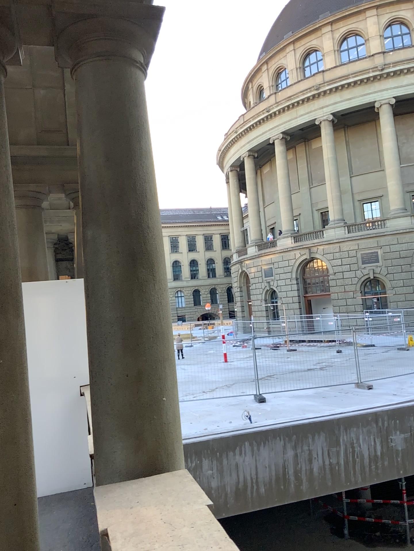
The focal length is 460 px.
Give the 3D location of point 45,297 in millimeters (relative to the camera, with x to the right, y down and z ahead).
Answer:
(-1686, 289, 4801)

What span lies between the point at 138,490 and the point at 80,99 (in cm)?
178

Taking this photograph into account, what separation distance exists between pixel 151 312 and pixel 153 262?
235mm

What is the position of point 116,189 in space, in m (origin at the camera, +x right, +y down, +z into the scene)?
(-0.41, -0.37, 2.09)

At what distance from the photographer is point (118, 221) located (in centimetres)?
208

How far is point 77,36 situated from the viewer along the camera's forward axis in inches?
85.1

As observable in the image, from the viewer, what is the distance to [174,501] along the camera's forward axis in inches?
63.5

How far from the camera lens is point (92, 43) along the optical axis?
84.9 inches

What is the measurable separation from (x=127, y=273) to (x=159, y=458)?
83 centimetres

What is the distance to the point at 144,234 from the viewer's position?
215cm

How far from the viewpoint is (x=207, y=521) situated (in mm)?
1485

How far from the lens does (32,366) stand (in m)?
4.62

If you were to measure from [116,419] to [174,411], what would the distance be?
26cm

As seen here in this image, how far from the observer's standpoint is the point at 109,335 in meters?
2.03

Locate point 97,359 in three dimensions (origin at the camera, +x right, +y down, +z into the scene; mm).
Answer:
(-490, 405, 2059)

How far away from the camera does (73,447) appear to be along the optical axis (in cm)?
461

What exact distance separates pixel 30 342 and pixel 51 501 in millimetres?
1530

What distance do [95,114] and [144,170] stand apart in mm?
342
